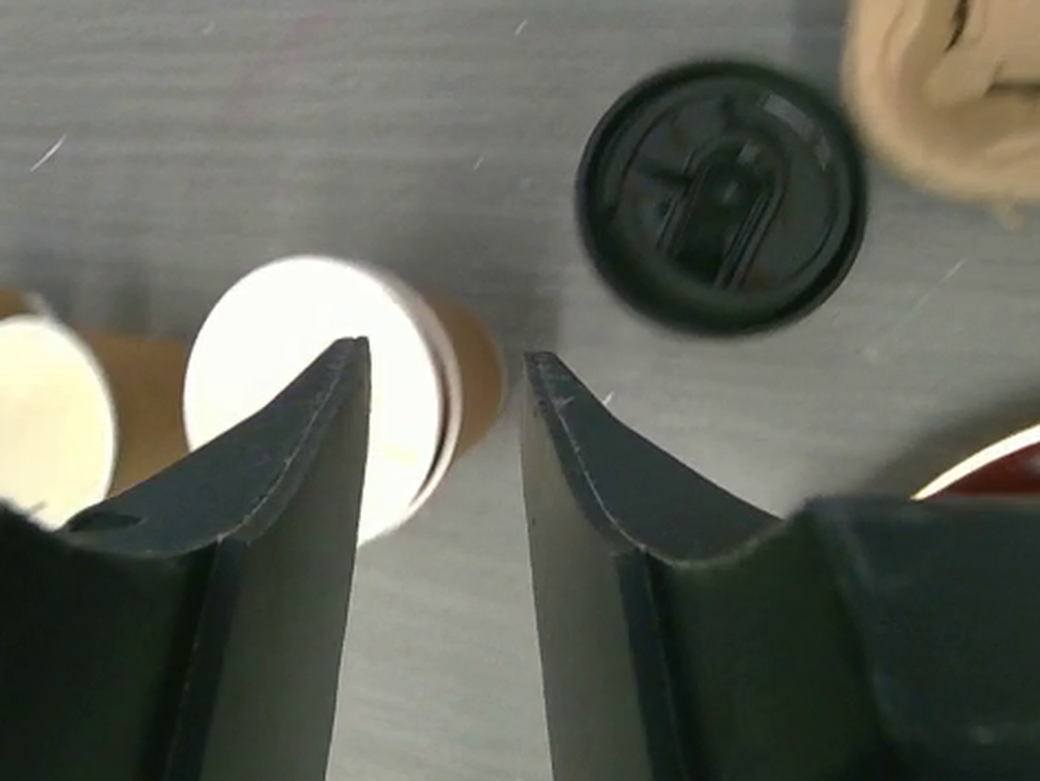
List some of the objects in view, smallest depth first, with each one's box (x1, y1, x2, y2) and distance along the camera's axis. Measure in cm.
- cardboard cup carrier: [185, 255, 506, 543], 24.8 cm
- black plastic lid: [576, 62, 866, 334], 25.7 cm
- brown paper cup: [409, 295, 508, 517], 30.3 cm

